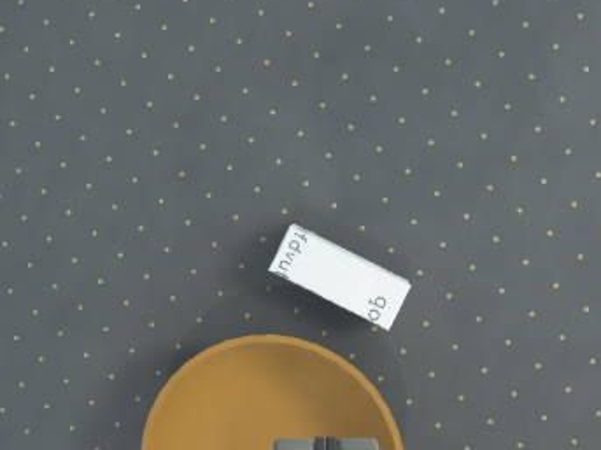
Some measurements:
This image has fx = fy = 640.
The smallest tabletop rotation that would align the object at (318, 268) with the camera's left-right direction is 26°.
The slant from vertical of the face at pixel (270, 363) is 50°.
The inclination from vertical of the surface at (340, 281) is 90°.
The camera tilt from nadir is 6°.
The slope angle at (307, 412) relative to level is 0°.
